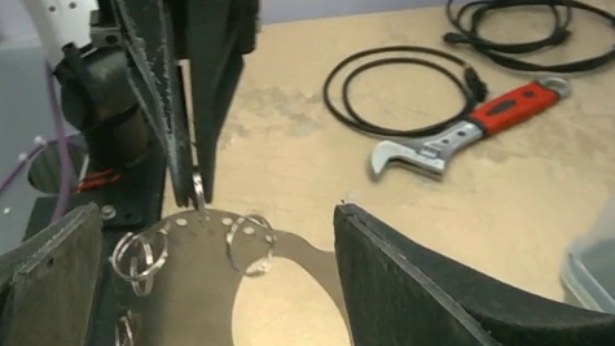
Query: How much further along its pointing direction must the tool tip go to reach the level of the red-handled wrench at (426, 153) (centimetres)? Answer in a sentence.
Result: The forward offset of the red-handled wrench at (426, 153) from the gripper's fingertips along the gripper's pointing direction is 25.0 centimetres.
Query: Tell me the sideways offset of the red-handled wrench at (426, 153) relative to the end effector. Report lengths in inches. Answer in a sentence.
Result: Taken left-right from the claw, the red-handled wrench at (426, 153) is located 7.8 inches right.
